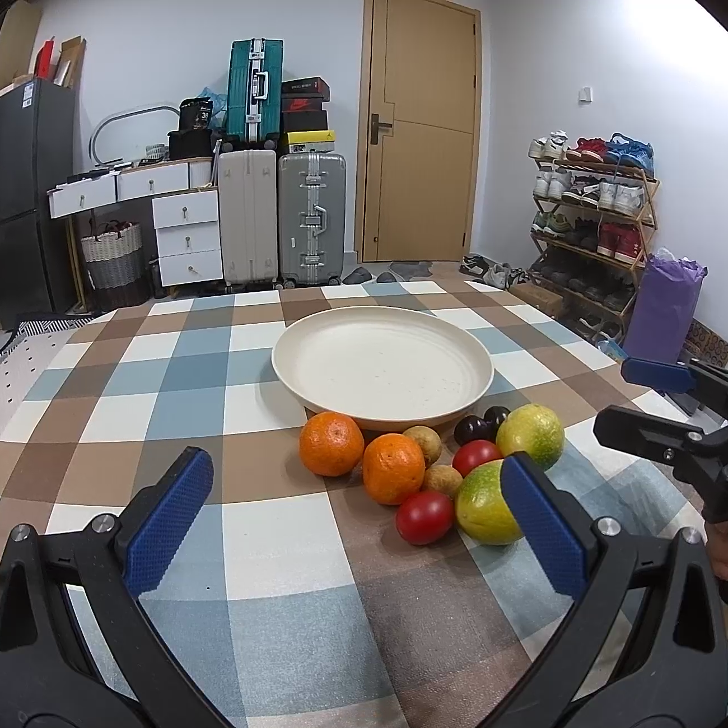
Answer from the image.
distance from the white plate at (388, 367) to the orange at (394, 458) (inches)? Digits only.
6.0
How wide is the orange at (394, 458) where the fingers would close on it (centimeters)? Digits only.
3.4
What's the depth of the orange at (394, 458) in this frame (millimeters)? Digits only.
178
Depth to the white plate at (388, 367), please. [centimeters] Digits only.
32.3
